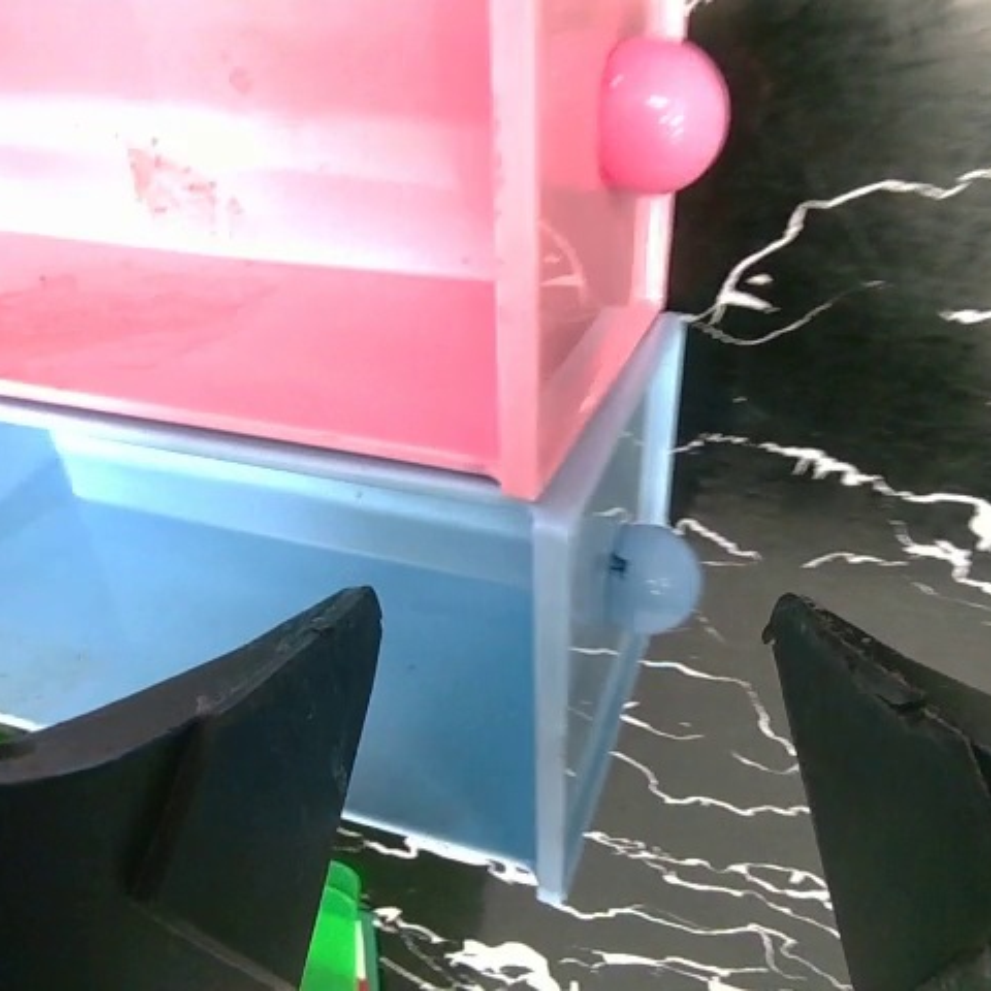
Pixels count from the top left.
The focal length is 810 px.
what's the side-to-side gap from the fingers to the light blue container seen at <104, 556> Left by 112 millimeters.
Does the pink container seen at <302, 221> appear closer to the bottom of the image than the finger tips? No.
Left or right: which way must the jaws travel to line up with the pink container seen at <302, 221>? Left.
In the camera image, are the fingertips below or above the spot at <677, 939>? Above.
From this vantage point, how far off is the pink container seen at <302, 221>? Approx. 162 millimeters.
